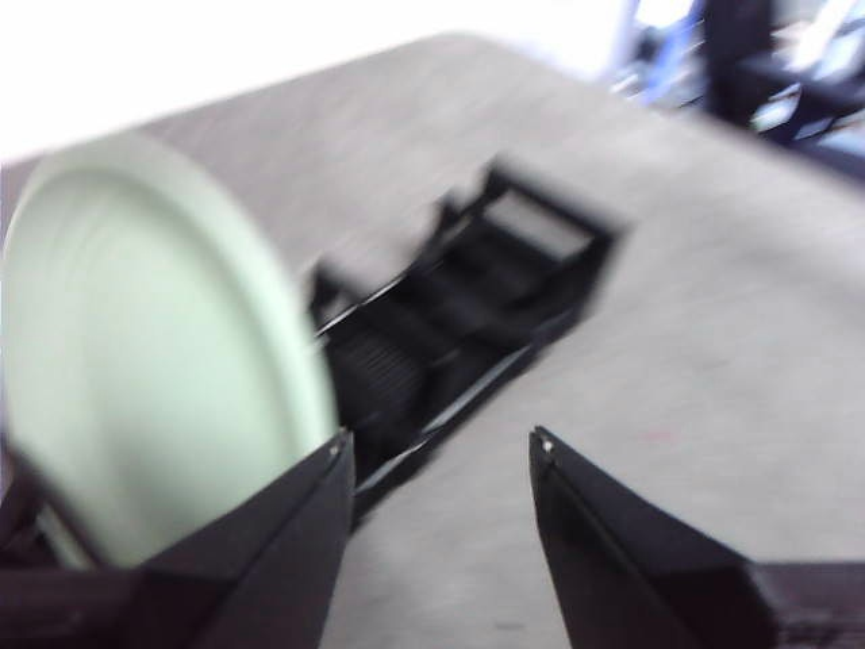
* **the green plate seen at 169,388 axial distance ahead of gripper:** 4.6 inches
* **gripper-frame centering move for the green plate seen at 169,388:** left: 4.5 inches / down: 1.7 inches
